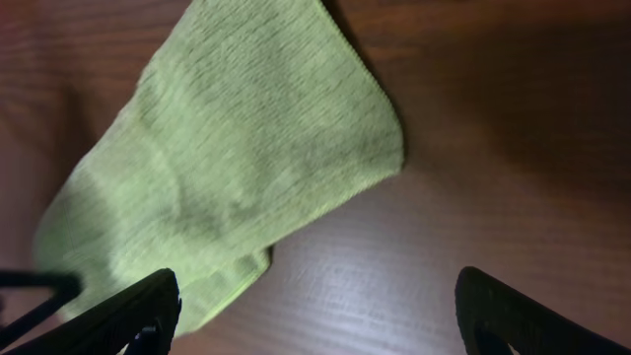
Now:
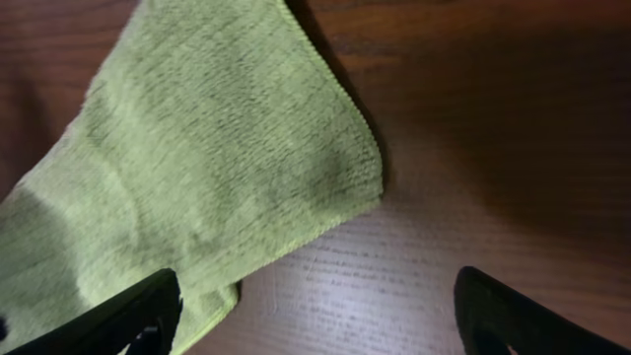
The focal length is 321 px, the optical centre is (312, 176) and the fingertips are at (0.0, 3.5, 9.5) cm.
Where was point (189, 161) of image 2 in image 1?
[232, 138]
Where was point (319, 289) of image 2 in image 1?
[344, 250]
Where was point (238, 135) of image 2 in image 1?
[276, 115]
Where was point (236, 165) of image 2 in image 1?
[274, 141]
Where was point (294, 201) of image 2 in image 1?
[327, 169]
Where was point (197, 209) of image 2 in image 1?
[238, 180]
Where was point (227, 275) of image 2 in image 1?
[264, 237]
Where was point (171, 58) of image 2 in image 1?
[218, 49]
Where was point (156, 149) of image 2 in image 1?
[201, 129]
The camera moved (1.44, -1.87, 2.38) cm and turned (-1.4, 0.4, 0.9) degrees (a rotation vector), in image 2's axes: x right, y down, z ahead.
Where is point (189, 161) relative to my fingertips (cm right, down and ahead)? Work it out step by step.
Same point in image 1: (232, 138)
Lens distortion: small
With the camera's turn undone = (232, 138) rotated by (1.4, -0.4, -0.9) degrees = (229, 131)
Shift in x = 229 - 189 = 40 px
Pixels from centre = 229 - 312 = -83 px
Depth = (focal length · move right - pixels from centre · move ahead) / shift = (321 · 1.44 - (-83) · 2.38) / 40 = (462.24 - (-197.54)) / 40 = 659.78 / 40 = 16.5 cm
Right of the camera = (x - centre x) · depth / focal length = (189 - 312) · 16.5 / 321 = -6.3 cm
Down from the camera = (y - centre y) · depth / focal length = (161 - 176) · 16.5 / 321 = -0.8 cm
From the fingertips = (right, down, depth) - fingertips = (-6.3, -0.8, 16.5) - (0.0, 3.5, 9.5) = (-6.3, -4.3, 7.0) cm
Between the fingers? no
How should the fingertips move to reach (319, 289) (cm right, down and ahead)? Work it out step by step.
Same point in image 1: (344, 250)
Lens distortion: small
With the camera's turn undone = (344, 250) rotated by (1.4, -0.4, -0.9) degrees = (343, 241)
Shift in y = 241 - 289 = -48 px
Pixels from centre = 241 - 176 = 65 px
Depth = (focal length · move down - pixels from centre · move ahead) / shift = (321 · (-1.87) - 65 · 2.38) / (-48) = (-600.27 - 154.7) / (-48) = -754.97 / (-48) = 15.7 cm
Right of the camera = (x - centre x) · depth / focal length = (319 - 312) · 15.7 / 321 = 0.3 cm
Down from the camera = (y - centre y) · depth / focal length = (289 - 176) · 15.7 / 321 = 5.5 cm
From the fingertips = (right, down, depth) - fingertips = (0.3, 5.5, 15.7) - (0.0, 3.5, 9.5) = (0.3, 2.0, 6.2) cm
Between the fingers? no
